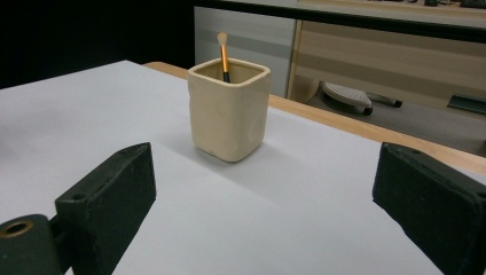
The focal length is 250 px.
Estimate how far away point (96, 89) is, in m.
0.494
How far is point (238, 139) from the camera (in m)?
0.291
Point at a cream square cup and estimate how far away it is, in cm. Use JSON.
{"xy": [229, 108], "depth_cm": 26.5}
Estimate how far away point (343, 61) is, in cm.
134.3
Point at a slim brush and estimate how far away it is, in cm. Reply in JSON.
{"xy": [224, 55], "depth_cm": 32.4}
